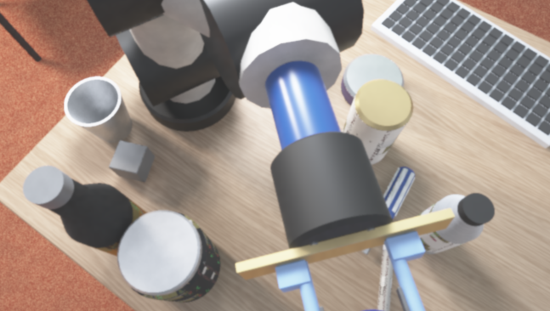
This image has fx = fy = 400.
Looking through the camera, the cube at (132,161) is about 51.2 centimetres away.
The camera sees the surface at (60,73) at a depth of 159.2 centimetres.
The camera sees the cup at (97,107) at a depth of 55.2 centimetres.
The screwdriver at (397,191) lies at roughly 51.4 centimetres from the camera.
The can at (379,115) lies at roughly 44.3 centimetres from the camera.
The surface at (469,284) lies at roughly 49.7 centimetres from the camera.
